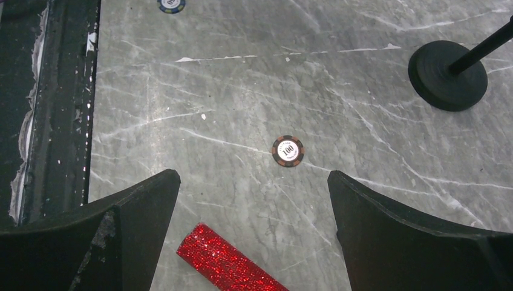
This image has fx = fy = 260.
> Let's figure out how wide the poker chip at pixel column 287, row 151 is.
0.04 metres
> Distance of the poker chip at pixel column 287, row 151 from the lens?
0.33 metres
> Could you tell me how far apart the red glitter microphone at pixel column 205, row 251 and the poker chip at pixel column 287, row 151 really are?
0.15 metres
